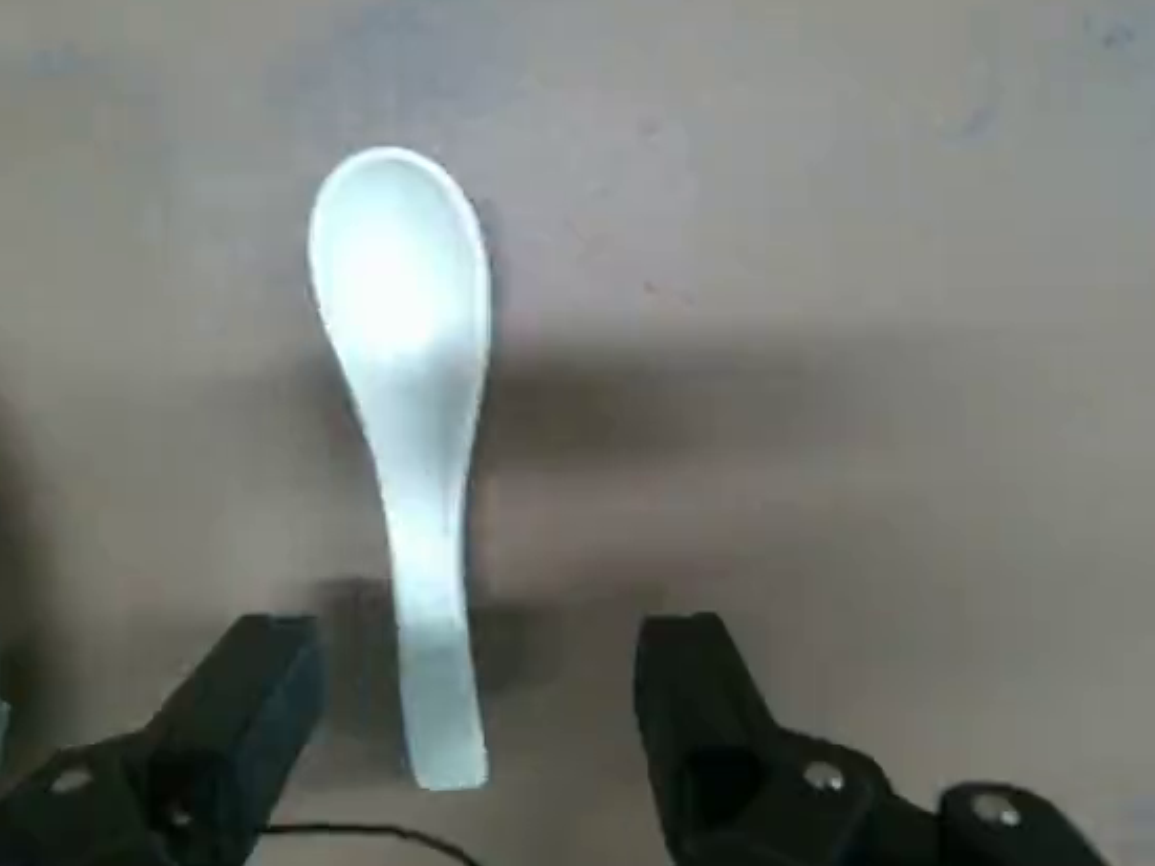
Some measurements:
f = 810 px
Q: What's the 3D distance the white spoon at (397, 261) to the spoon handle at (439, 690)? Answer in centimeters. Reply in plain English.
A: The vector from the white spoon at (397, 261) to the spoon handle at (439, 690) has a length of 10 cm.
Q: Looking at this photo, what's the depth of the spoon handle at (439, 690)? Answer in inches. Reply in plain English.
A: The spoon handle at (439, 690) lies at roughly 7 in from the camera.
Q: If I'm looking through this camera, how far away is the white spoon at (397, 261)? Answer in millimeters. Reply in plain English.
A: The white spoon at (397, 261) is at a depth of 173 mm.
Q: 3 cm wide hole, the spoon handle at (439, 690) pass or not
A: yes
